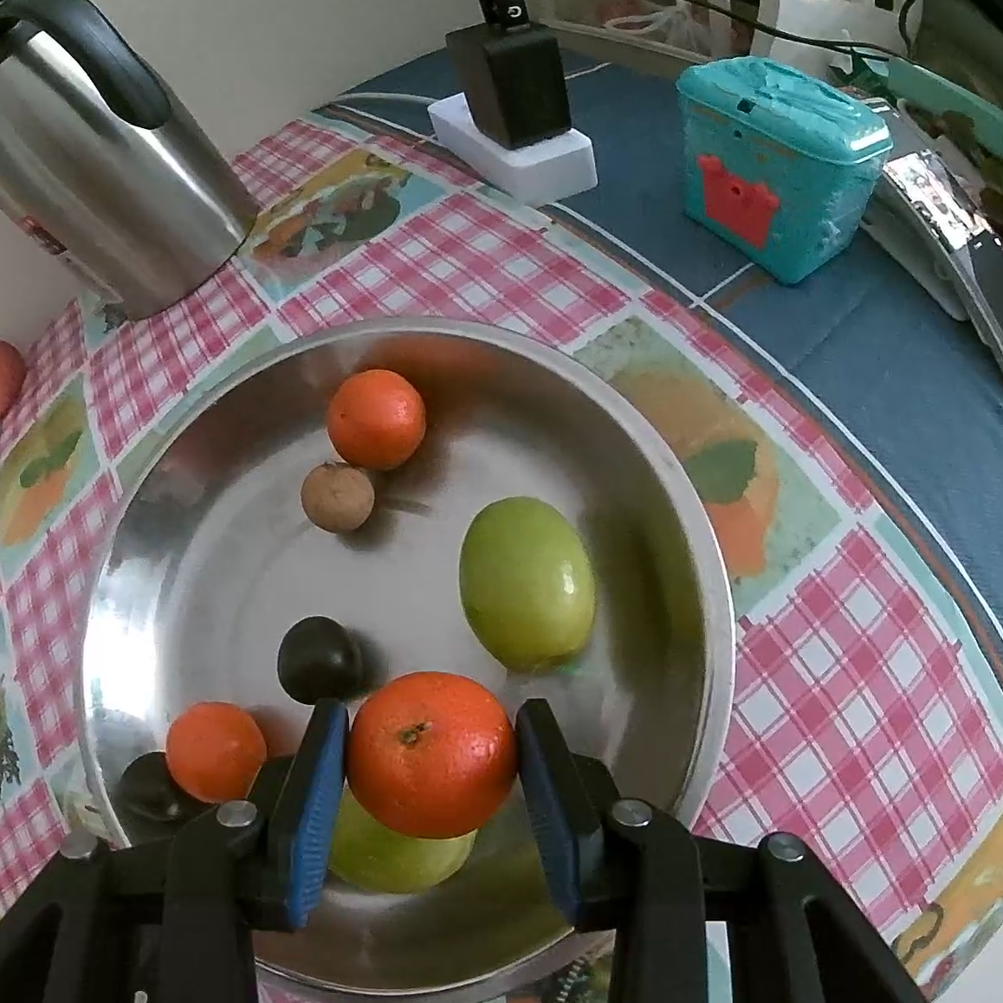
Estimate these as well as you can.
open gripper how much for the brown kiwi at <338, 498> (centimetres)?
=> 2.7 centimetres
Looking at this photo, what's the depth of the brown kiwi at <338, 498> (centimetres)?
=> 17.9 centimetres
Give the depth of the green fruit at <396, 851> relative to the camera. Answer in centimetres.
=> 13.1 centimetres
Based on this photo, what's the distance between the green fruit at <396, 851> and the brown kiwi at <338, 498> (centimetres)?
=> 11.4 centimetres
